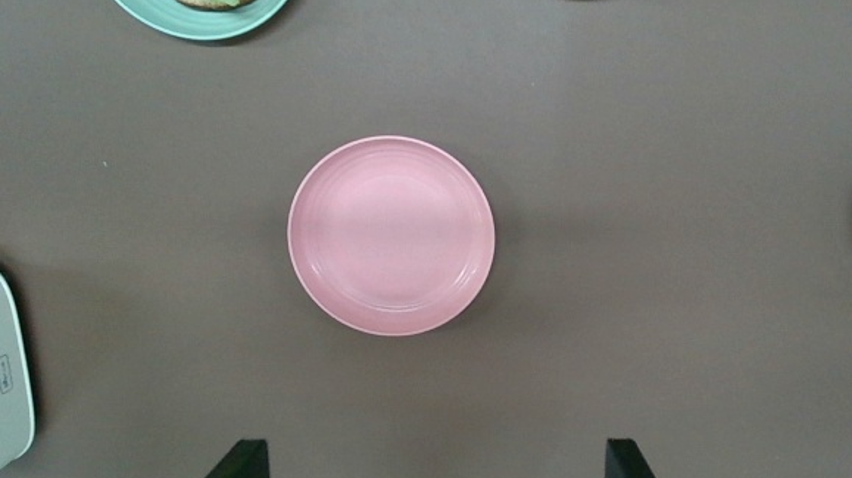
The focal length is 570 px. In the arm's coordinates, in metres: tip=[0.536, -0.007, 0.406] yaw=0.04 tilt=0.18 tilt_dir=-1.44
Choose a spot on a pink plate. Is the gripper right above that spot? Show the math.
Pink plate: pixel (390, 222)
Going straight down, the gripper lands at: (457, 190)
Gap right in the image ≈ -0.067 m
Gap up in the image ≈ -0.031 m
Image right, in the arm's axes = (cos(yaw), sin(yaw)) = (cos(0.04), sin(0.04)) = (0.999, 0.040)
Image up, in the arm's axes = (-sin(yaw), cos(yaw)) = (-0.040, 0.999)
Move = gap right · image right + gap up · image up = -0.067 · (0.999, 0.040) + (-0.031) · (-0.040, 0.999) = (-0.066, -0.034) m
Goal = tip + move = (0.536, -0.007) + (-0.066, -0.034) = (0.470, -0.041) m
Distance to move = √((-0.066)² + (-0.034)²) = 0.074 m
Lined up (within 0.02 m)? 0.074 ≥ 0.02, so no
